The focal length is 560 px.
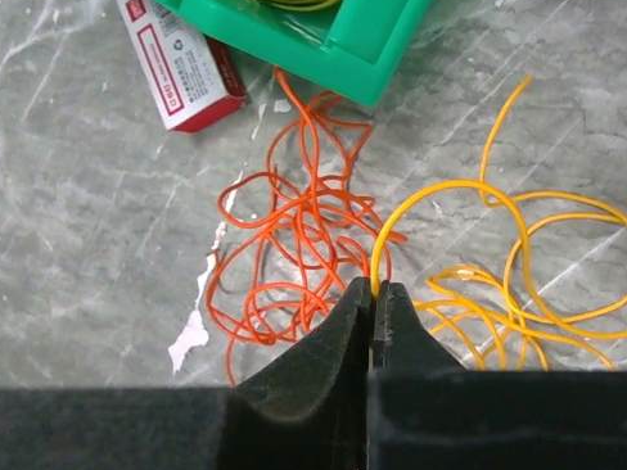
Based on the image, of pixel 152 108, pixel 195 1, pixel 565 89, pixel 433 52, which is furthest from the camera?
pixel 152 108

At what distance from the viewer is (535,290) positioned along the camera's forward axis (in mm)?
217

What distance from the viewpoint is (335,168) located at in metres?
0.252

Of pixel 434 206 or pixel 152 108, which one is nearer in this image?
pixel 434 206

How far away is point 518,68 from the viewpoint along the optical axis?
210 mm

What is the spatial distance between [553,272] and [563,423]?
201 mm

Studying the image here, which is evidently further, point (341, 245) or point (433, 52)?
point (341, 245)

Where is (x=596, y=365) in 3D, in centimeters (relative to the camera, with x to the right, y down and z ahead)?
(11.3, 5.3, 20.9)

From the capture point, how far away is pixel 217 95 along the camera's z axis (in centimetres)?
25.5

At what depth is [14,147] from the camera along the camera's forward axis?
343mm

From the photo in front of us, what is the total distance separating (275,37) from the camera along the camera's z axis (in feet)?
0.615

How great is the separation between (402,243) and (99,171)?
17.3cm

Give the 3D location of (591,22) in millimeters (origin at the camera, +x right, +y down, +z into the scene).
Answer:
(105, -81, 195)

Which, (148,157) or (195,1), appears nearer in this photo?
(195,1)

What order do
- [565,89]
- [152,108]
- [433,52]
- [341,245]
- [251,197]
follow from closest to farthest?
[565,89]
[433,52]
[341,245]
[251,197]
[152,108]

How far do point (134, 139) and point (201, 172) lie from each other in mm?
44

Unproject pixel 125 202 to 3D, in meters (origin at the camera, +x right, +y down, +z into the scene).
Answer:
(-0.097, -0.017, 0.310)

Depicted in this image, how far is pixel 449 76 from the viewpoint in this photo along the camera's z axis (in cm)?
22.3

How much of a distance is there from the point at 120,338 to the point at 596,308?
24.7 centimetres

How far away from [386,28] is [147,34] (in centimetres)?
12.7

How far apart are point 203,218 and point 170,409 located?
259 millimetres

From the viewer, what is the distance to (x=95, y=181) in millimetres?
318

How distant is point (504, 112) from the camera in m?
0.214
